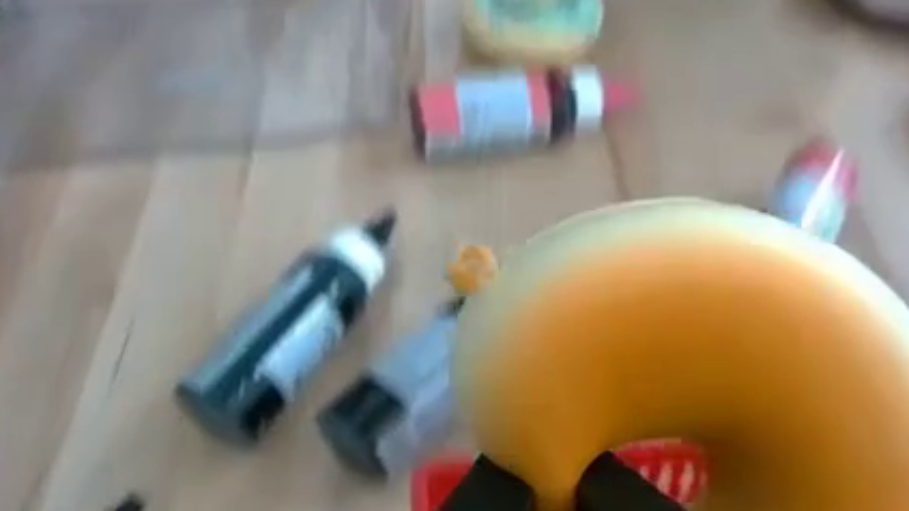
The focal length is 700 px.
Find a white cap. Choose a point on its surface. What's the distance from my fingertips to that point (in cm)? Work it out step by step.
Where the fingertips would meet: at (556, 470), depth ≈ 10.9 cm
White cap: at (585, 78), depth ≈ 35.1 cm
Forward = object depth - fingertip depth = 35.1 - 10.9 = 24.2 cm
Right of the fingertips ≈ 3.8 cm
Down from the fingertips ≈ -15.7 cm
Total distance = √(forward² + right² + down²) = √(24.2² + 3.8² + (-15.7)²) = 29.1 cm
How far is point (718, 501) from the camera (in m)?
0.11
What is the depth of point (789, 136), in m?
0.37
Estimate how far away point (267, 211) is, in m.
0.34
